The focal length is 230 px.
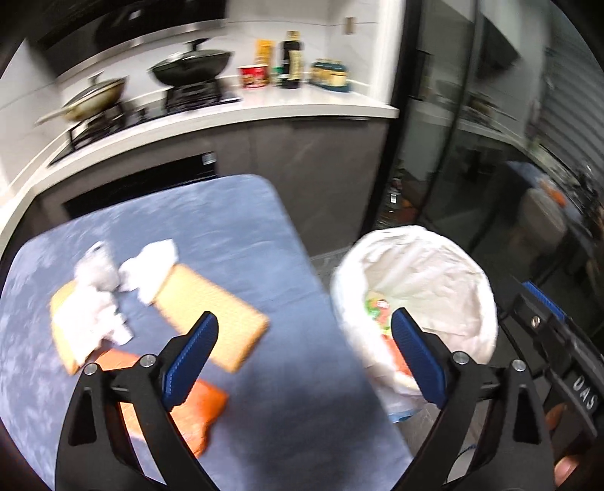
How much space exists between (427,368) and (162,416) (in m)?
0.091

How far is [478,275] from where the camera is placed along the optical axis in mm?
291

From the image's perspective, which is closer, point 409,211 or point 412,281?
point 412,281

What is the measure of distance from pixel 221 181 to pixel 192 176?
325 millimetres

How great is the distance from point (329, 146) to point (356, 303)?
0.659 meters

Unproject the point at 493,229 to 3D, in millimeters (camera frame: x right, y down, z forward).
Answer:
(583, -49, 532)

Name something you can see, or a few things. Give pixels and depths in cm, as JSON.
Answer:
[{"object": "orange wrapper", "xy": [196, 408], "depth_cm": 14.2}, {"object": "white kitchen counter", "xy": [264, 110], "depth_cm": 57.3}, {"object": "white bag", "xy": [415, 280], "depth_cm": 40.0}, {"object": "red cup", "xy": [255, 76], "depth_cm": 77.7}, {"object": "blue-covered table", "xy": [234, 227], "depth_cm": 32.1}]

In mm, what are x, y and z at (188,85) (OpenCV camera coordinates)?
(-431, -603, 645)

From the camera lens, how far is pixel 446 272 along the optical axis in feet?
1.151

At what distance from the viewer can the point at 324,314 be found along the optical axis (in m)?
0.242

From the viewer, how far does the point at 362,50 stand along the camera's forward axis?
0.699 meters

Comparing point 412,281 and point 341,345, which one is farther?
point 412,281

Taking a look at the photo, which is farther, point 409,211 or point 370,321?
point 409,211

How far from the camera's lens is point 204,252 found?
28.5cm

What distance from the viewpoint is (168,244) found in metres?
0.271

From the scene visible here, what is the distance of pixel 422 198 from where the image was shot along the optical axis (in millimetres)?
772

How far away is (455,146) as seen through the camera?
0.575 m

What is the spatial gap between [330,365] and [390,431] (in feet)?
0.313
